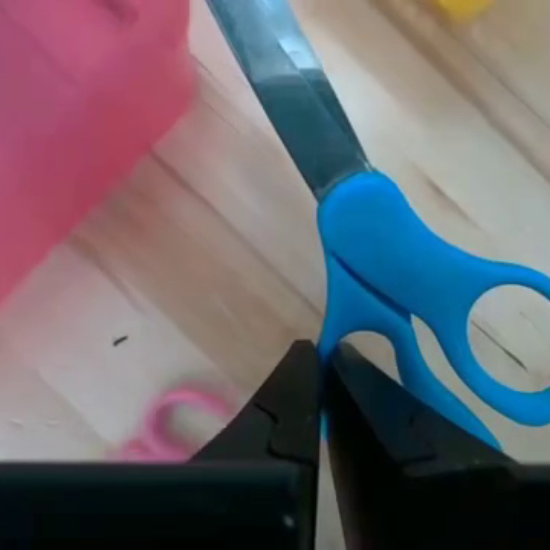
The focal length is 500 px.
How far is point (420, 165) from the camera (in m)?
0.15
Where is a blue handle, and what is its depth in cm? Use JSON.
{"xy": [372, 229], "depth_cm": 9.6}
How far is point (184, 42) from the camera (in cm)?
15.1
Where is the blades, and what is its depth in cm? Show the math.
Location: (291, 84)
Endpoints: (260, 101), (322, 68)
Apparent span = sqrt((322 - 260)^2 + (101 - 68)^2) = 70 px
True span: about 1.3 cm
Depth = focal length * true span / apparent span = 500 * 1.3 / 70 = 9.3 cm
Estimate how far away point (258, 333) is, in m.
0.16
